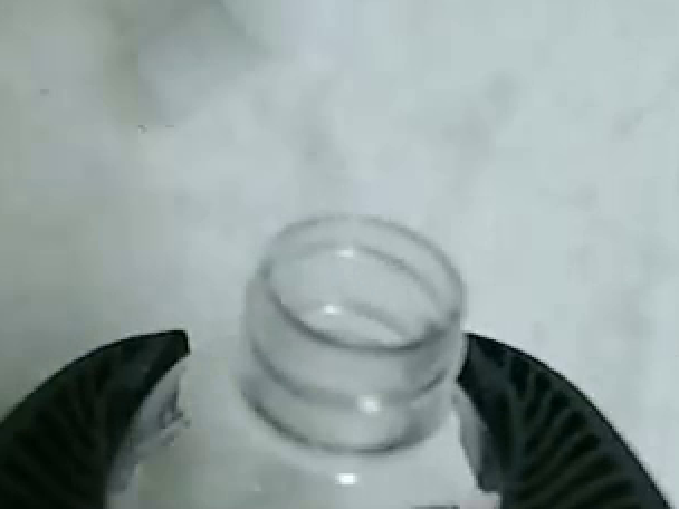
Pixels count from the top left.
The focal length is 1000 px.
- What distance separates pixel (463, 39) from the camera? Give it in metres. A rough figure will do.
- Approx. 0.18 metres
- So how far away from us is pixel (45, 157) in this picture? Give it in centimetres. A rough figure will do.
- Approx. 19 centimetres
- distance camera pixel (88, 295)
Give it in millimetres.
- Approx. 211 millimetres
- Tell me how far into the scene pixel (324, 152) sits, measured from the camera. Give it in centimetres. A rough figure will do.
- Approx. 19 centimetres
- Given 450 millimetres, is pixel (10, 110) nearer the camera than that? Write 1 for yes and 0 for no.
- 1
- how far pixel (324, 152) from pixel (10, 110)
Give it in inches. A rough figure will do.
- Approx. 2 inches
